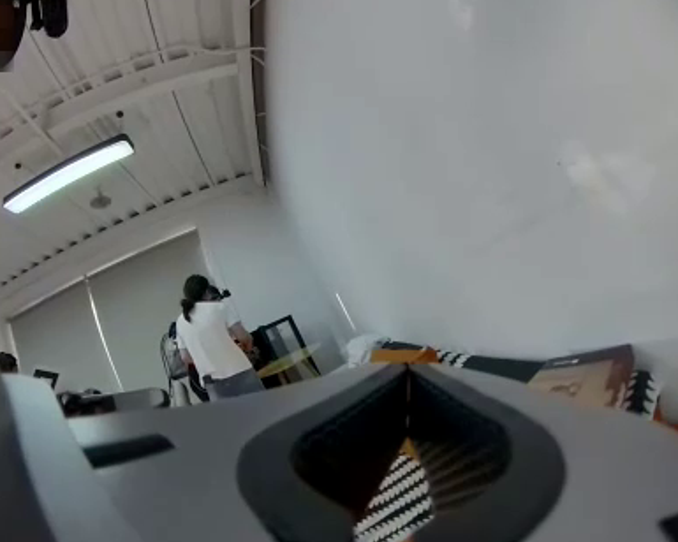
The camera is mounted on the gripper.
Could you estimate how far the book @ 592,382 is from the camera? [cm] ~24.9 cm
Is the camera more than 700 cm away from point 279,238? no
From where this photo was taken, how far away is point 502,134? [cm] ~33.1 cm
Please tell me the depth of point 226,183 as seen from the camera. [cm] ~309.2 cm
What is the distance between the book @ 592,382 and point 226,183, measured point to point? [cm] ~351.6 cm
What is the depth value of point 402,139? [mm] ~582 mm
